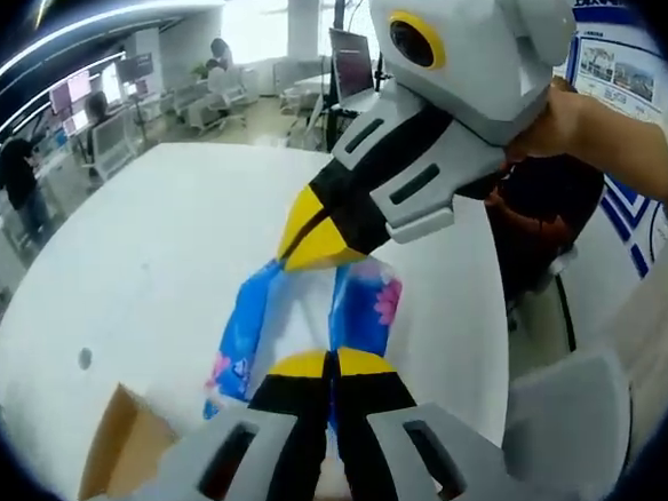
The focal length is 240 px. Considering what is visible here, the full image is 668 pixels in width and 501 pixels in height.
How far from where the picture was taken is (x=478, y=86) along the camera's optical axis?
2.37 inches

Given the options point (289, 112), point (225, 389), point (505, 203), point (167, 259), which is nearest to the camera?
point (225, 389)

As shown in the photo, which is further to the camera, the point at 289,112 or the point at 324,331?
the point at 289,112

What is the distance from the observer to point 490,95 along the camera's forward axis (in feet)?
0.197

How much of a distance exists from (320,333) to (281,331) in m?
0.022

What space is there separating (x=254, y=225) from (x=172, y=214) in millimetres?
212

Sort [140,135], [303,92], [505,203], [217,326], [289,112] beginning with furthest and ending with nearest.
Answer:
[140,135] → [289,112] → [303,92] → [505,203] → [217,326]

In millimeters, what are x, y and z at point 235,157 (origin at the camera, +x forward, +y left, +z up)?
(607, 281, 262)

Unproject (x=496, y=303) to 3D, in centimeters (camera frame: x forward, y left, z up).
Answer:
(31.5, -25.9, -8.7)

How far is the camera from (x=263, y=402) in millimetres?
63

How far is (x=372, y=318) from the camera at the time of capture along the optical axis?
0.447 ft

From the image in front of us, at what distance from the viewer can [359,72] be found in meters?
0.637

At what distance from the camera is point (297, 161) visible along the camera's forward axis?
58.2 cm

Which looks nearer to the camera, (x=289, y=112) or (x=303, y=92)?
(x=303, y=92)

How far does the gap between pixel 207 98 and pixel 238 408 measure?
11.660 ft

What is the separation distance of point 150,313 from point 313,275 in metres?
0.311

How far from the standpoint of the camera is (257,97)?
3.920 m

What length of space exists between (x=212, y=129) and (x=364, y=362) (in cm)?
375.0

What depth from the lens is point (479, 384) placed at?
23.2 centimetres

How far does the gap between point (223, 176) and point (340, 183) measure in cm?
51.6

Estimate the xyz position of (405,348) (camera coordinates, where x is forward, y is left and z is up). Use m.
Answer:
(0.275, -0.089, -0.122)

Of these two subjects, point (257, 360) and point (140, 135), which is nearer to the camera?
point (257, 360)

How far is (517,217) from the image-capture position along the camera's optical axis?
635mm
